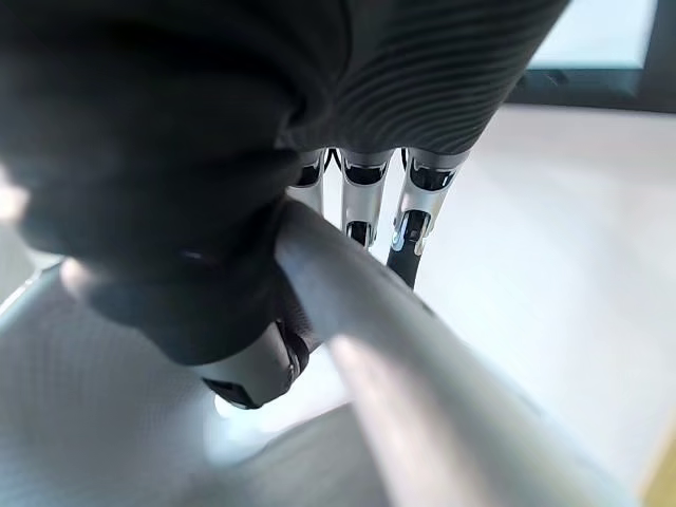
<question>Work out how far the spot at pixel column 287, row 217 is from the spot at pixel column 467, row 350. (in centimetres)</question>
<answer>Best guess: 5.5 centimetres.</answer>
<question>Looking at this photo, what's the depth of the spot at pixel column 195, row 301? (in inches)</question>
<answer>Looks like 2.5 inches.</answer>
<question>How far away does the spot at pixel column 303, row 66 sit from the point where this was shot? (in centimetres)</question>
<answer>Depth: 4.0 centimetres.</answer>
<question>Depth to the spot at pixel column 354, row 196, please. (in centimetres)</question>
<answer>That's 13.2 centimetres.</answer>
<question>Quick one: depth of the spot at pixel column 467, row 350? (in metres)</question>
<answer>0.068 metres, roughly.</answer>
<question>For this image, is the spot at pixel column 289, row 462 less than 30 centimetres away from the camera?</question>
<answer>yes</answer>
